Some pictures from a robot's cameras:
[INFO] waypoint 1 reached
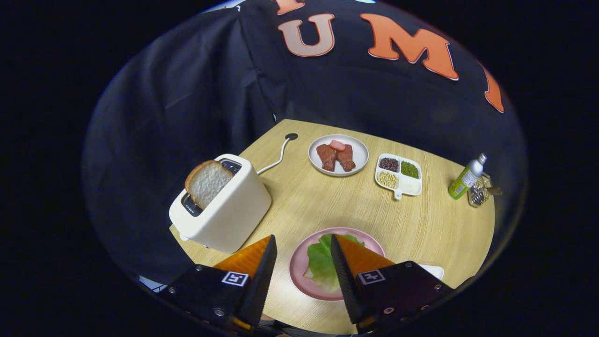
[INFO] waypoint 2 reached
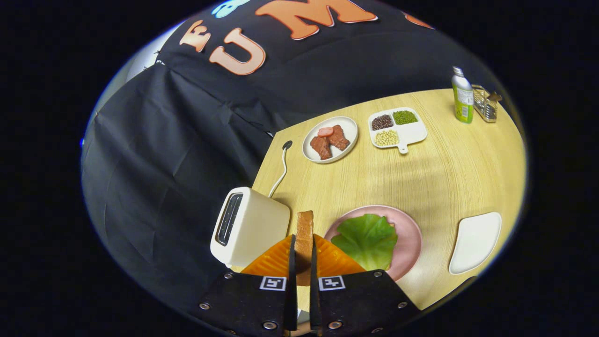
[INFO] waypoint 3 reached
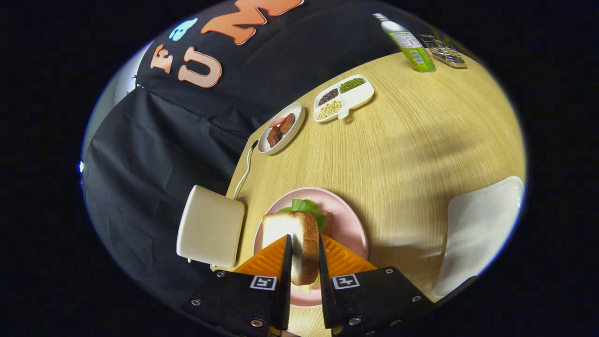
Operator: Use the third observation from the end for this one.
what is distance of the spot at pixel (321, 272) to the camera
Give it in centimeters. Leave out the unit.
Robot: 24.8
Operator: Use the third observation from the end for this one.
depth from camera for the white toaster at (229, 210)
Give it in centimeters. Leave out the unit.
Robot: 25.6
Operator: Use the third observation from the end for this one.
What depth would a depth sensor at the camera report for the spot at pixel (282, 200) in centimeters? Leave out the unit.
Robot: 42.5
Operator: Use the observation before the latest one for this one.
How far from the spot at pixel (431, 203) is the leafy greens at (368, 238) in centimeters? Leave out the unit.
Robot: 15.2
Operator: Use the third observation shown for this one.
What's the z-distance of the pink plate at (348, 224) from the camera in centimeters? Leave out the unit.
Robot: 15.9
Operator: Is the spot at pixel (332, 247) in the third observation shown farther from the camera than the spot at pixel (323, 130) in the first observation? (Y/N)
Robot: N
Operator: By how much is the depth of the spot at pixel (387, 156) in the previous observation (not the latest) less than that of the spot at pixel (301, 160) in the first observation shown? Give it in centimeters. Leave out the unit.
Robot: 18.8
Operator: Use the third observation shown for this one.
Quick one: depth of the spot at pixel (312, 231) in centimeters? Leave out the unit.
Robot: 13.0
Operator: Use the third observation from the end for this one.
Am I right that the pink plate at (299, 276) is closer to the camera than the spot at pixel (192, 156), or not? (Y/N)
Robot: Y
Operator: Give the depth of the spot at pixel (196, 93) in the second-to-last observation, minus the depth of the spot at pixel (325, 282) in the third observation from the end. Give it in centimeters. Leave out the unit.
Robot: 45.8
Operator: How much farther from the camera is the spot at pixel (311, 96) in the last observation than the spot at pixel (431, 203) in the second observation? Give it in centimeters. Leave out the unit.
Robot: 24.3
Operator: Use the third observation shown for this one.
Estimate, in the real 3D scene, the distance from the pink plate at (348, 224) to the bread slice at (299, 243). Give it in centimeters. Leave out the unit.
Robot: 6.5
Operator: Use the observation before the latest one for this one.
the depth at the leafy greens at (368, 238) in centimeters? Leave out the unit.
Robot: 24.1
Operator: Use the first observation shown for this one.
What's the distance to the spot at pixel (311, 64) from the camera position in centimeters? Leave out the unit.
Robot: 55.7
